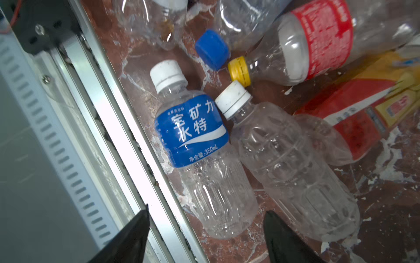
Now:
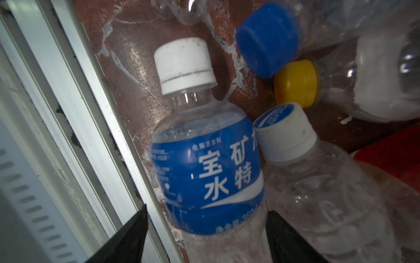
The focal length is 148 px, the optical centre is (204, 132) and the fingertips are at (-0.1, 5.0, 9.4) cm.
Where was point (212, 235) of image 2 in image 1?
[189, 164]
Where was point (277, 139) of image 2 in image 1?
[224, 101]
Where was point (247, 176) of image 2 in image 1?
[203, 126]
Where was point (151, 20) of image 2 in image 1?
[149, 52]
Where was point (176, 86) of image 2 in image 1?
[162, 86]
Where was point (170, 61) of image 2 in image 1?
[158, 73]
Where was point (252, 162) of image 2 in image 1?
[206, 118]
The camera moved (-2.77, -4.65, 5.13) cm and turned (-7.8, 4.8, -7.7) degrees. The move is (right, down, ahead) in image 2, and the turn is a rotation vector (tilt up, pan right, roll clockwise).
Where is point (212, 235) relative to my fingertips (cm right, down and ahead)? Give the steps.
Same point in image 1: (189, 164)
Lens distortion: small
Corrected for the turn = (189, 164) rotated by (7.8, -4.8, 7.7) degrees = (174, 141)
Disparity in y = 141 − 235 = -94 px
Pixels from centre = 141 − 132 = 9 px
Depth = (focal length × move down − pixels from centre × move ahead) ÷ disparity = (148 × (-4.65) − 9 × 5.13) ÷ (-94) = (-688.2 − 46.17) ÷ (-94) = -734.37 ÷ (-94) = 7.8 cm
Right of the camera ≈ 0.4 cm
Down from the camera ≈ 5.1 cm
Offset = (right, down, depth) − fingertips = (0.4, 5.1, 7.8) − (-0.1, 5.0, 9.4) = (0.5, 0.1, -1.6) cm
If I closed now, would that point be between the fingertips? yes
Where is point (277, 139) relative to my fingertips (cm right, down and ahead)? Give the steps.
Same point in image 1: (224, 101)
Lens distortion: small
Corrected for the turn = (224, 101) rotated by (7.8, -4.8, 7.7) degrees = (217, 82)
Disparity in x = 217 − 277 = -60 px
Pixels from centre = 217 − 204 = 13 px
Depth = (focal length × move right − pixels from centre × move ahead) ÷ disparity = (148 × (-2.77) − 13 × 5.13) ÷ (-60) = (-409.96 − 66.69) ÷ (-60) = -476.65 ÷ (-60) = 7.9 cm
Right of the camera = (x − centre x) × depth ÷ focal length = (277 − 204) × 7.9 ÷ 148 = 3.9 cm
Down from the camera = (y − centre y) × depth ÷ focal length = (139 − 132) × 7.9 ÷ 148 = 0.4 cm
Offset = (right, down, depth) − fingertips = (3.9, 0.4, 7.9) − (-0.1, 5.0, 9.4) = (4.0, -4.6, -1.5) cm
If I closed now, would that point be between the fingertips? no
